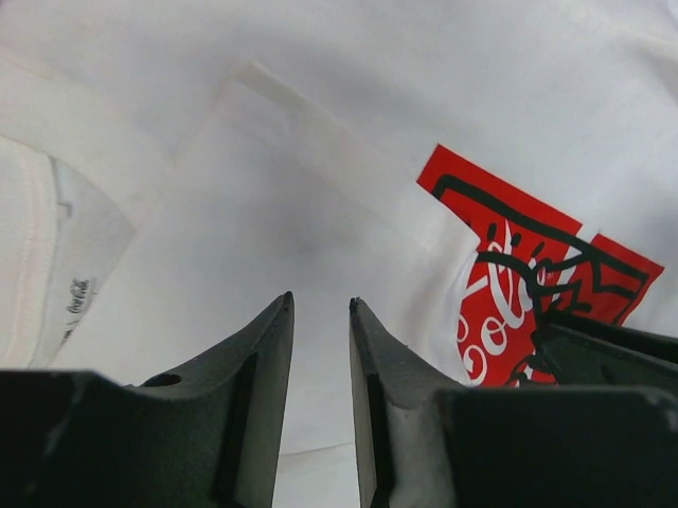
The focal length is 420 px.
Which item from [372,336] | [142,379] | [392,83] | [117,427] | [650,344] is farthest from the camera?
[650,344]

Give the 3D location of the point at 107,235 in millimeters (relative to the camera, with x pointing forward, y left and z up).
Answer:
(164, 92, 8)

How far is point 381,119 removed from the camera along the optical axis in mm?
184

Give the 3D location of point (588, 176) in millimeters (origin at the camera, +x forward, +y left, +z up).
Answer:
(248, -152, 49)

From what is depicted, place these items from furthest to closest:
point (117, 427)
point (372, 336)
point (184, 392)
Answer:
point (372, 336)
point (184, 392)
point (117, 427)

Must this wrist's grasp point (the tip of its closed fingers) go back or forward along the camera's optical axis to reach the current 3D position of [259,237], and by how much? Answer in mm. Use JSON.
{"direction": "forward", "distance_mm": 39}

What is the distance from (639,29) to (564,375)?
185 mm

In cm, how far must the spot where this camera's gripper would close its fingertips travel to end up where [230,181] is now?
6.6

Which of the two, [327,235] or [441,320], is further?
[441,320]

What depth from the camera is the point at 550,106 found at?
0.703 feet

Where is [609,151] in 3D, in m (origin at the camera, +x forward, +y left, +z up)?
(0.245, -0.163, 0.063)

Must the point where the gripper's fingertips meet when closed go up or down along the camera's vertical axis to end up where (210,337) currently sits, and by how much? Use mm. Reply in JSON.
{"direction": "down", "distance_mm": 22}

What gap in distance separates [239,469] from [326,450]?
0.22m

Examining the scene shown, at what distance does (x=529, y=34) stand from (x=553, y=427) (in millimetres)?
211

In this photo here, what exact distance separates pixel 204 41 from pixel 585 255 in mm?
266

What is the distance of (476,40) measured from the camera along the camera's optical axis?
183 mm

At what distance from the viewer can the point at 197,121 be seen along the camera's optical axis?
0.16 meters

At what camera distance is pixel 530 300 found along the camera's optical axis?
0.28 m

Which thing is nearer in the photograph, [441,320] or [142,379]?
[142,379]

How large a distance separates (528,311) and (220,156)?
0.750ft

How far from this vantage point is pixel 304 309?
215 mm

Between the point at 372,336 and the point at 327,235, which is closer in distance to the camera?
the point at 372,336

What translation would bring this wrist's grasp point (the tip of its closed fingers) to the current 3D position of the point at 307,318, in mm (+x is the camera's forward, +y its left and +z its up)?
(69, 10, -15)

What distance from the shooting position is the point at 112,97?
14.4 centimetres

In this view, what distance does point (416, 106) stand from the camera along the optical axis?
0.19 metres

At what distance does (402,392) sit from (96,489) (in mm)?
46

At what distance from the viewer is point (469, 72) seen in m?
0.19
